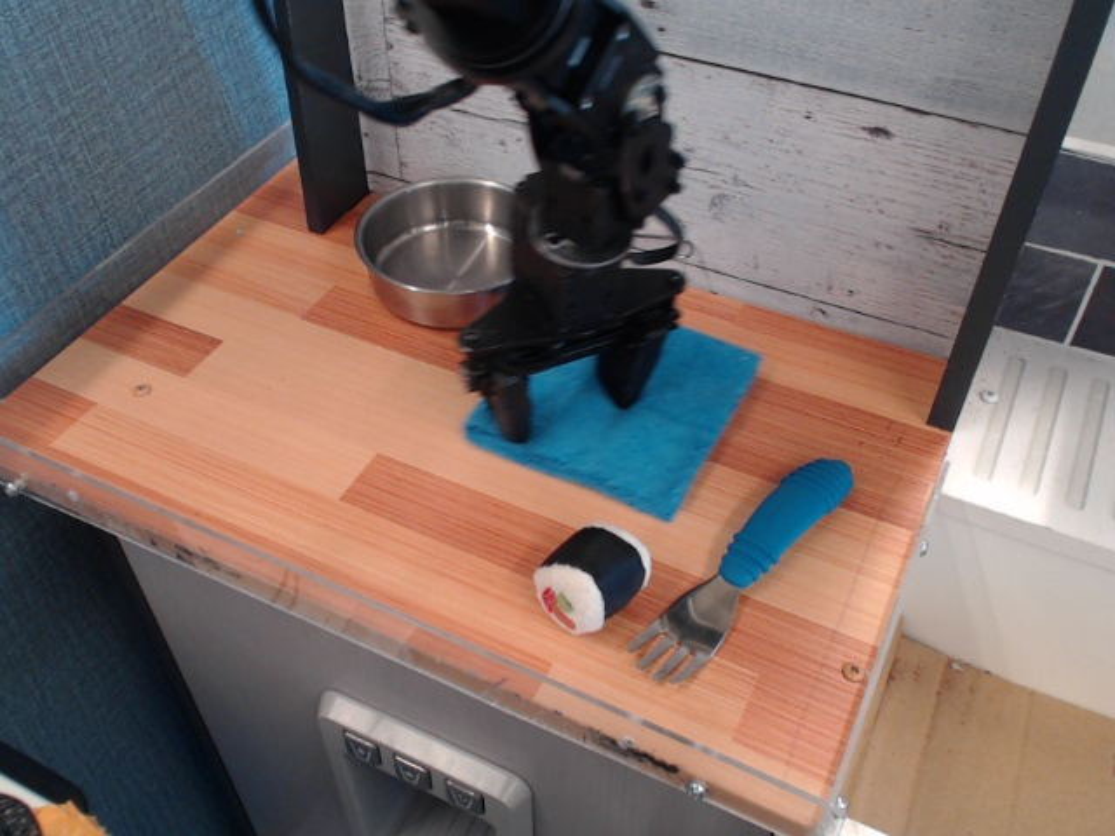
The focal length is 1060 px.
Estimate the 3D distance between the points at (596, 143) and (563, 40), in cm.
4.2
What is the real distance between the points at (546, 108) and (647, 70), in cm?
3.7
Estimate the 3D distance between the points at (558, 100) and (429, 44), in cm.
4.3
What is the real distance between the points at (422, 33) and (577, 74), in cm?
5.1
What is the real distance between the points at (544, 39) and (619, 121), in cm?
7.0
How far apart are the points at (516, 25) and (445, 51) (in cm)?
2.4
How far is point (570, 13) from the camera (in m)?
0.264
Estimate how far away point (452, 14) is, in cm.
26.3
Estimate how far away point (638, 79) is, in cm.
32.5
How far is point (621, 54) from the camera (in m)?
0.310
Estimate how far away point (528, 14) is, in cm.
25.7
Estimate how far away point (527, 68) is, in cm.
28.8
